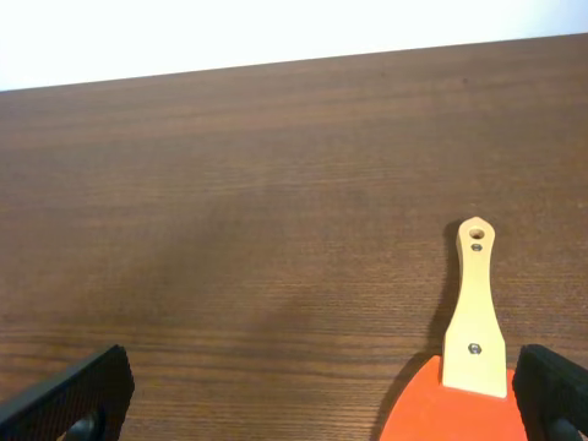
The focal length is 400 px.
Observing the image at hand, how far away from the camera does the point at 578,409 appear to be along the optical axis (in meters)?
0.067

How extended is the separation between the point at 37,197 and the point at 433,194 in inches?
15.57

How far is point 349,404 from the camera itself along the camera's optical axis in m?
0.235

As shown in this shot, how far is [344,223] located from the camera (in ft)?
1.087

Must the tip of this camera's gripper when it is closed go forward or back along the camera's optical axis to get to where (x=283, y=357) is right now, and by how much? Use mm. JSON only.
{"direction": "forward", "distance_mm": 168}

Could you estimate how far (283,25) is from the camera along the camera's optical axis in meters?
0.507

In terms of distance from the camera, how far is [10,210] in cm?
41.8

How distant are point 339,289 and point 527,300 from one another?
5.02 inches

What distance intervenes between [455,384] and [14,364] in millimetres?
300

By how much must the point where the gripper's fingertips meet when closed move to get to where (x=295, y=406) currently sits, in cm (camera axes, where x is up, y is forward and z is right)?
(-7.8, 14.6, -0.4)

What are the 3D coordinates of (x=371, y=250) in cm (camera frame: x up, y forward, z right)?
(-2.3, 30.8, 6.1)

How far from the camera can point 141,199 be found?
0.397 meters

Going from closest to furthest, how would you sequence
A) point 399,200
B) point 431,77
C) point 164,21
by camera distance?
point 399,200 < point 431,77 < point 164,21

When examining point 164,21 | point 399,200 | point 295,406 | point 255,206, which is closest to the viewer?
point 295,406

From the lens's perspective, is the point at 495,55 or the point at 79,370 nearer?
the point at 79,370

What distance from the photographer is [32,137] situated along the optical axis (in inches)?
20.04

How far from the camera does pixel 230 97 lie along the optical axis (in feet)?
1.637

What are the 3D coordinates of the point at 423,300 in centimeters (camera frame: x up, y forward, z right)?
(-5.6, 27.1, 9.0)

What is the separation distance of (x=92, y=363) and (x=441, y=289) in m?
0.240

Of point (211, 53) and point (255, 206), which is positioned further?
point (211, 53)

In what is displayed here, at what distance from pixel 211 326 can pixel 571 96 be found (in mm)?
419

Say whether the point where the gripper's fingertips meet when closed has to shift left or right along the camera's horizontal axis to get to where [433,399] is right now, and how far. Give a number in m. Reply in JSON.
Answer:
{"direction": "right", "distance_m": 0.073}

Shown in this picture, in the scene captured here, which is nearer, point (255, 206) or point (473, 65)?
point (255, 206)

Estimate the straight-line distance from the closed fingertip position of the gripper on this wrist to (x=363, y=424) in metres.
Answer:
0.160

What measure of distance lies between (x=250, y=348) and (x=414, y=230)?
0.154m

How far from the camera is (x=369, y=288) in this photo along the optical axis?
28.6 cm

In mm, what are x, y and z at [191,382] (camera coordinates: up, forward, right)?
(-105, 262, -66)
